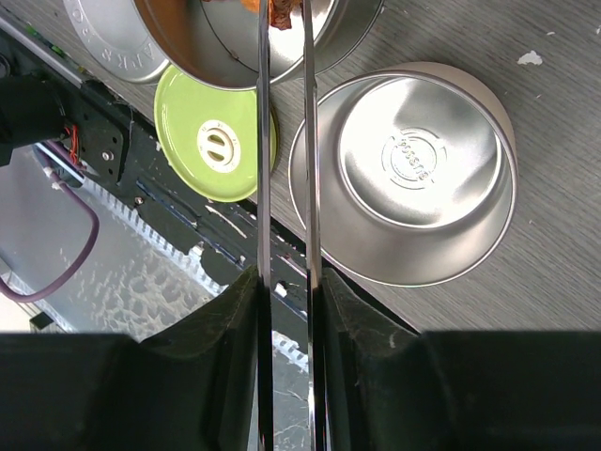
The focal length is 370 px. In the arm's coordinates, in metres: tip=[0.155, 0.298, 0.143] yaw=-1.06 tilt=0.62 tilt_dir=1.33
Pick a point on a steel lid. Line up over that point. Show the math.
Steel lid: pixel (109, 27)
Going straight down, the gripper lands at: (379, 182)
Offset right in the image ≈ -0.222 m
Offset up in the image ≈ 0.097 m
Image right, in the arm's axes = (cos(yaw), sin(yaw)) = (cos(-1.06), sin(-1.06)) = (0.489, -0.872)
Image up, in the arm's axes = (-sin(yaw), cos(yaw)) = (0.872, 0.489)
Move = offset right × image right + offset up × image up = -0.222 × (0.489, -0.872) + 0.097 × (0.872, 0.489) = (-0.024, 0.241) m
New position = tip + move = (0.155, 0.298) + (-0.024, 0.241) = (0.131, 0.539) m
Distance to move = √((-0.024)² + 0.241²) = 0.242 m
Lined up before moving (within 0.02 m)? 0.242 ≥ 0.02, so no
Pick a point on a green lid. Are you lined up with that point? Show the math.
Green lid: pixel (205, 124)
Going straight down, the gripper lands at: (379, 182)
Offset right in the image ≈ -0.141 m
Offset up in the image ≈ 0.027 m
Image right, in the arm's axes = (cos(yaw), sin(yaw)) = (cos(-1.06), sin(-1.06)) = (0.489, -0.872)
Image up, in the arm's axes = (-sin(yaw), cos(yaw)) = (0.872, 0.489)
Move = offset right × image right + offset up × image up = -0.141 × (0.489, -0.872) + 0.027 × (0.872, 0.489) = (-0.045, 0.136) m
New position = tip + move = (0.155, 0.298) + (-0.045, 0.136) = (0.110, 0.434) m
Distance to move = √((-0.045)² + 0.136²) = 0.143 m
Lined up (within 0.02 m)? 0.143 ≥ 0.02, so no
